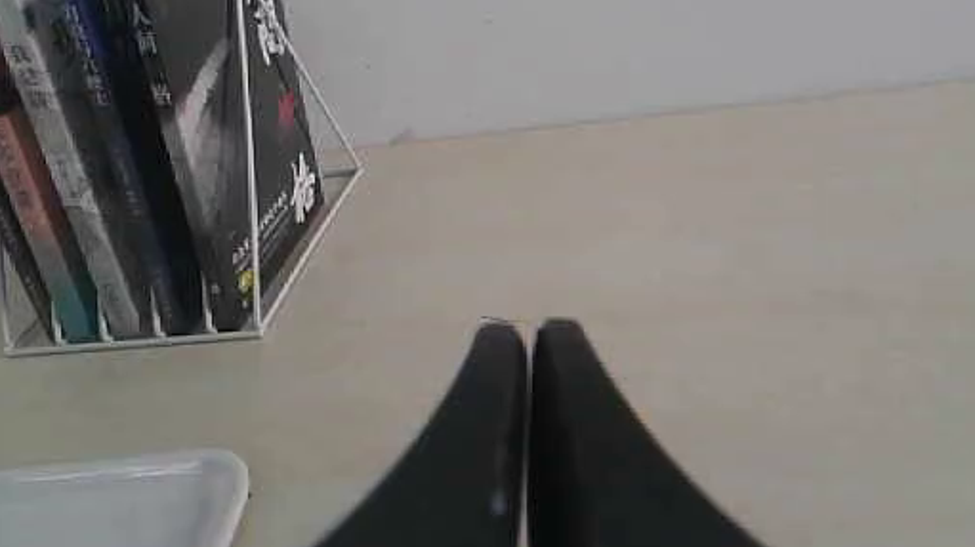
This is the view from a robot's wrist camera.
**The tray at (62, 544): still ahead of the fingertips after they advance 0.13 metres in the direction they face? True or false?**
True

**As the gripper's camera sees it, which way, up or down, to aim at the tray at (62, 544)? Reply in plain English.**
Camera frame says down.

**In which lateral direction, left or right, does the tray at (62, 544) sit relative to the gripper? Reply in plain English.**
Should be left.

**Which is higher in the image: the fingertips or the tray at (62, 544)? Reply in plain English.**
In the image, the fingertips appear higher than the tray at (62, 544).

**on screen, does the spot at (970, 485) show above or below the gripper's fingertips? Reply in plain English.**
In the camera image, the spot at (970, 485) is below the gripper's fingertips.

